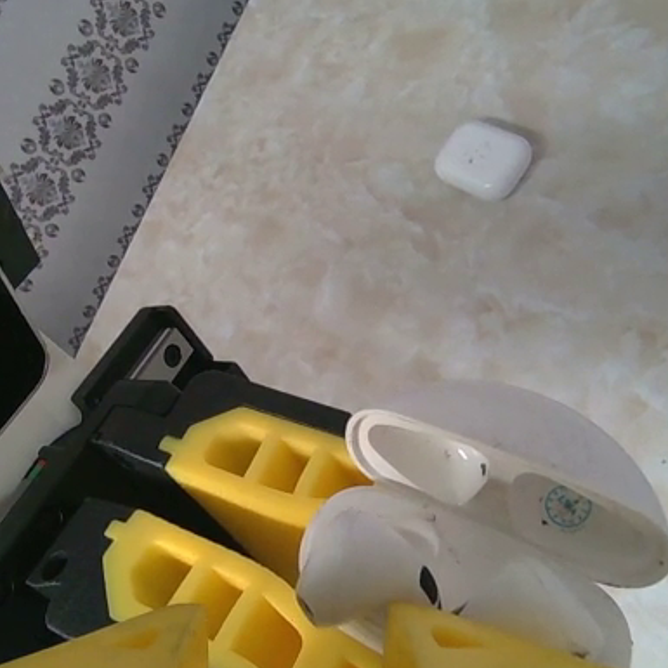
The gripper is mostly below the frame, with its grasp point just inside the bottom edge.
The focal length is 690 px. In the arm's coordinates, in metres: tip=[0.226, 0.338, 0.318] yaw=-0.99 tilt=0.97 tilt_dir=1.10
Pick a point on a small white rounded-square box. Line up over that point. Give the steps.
Small white rounded-square box: at (486, 158)
Spot straight below the gripper: (332, 635)
Offset right in the image ≈ -0.052 m, ignoring height (the point only appears right of the landing spot because of the viewpoint)
Offset up in the image ≈ 0.280 m
Image right, in the arm's axes = (cos(yaw), sin(yaw)) = (cos(-0.99), sin(-0.99)) = (0.549, -0.836)
Image up, in the arm's axes = (-sin(yaw), cos(yaw)) = (0.836, 0.549)
Move = offset right · image right + offset up · image up = -0.052 · (0.549, -0.836) + 0.280 · (0.836, 0.549) = (0.206, 0.197) m
Target = tip + move = (0.226, 0.338) + (0.206, 0.197) = (0.432, 0.535) m
Distance to move = √(0.206² + 0.197²) = 0.285 m
Lined up before the move (within 0.02 m)? 0.285 ≥ 0.02, so no
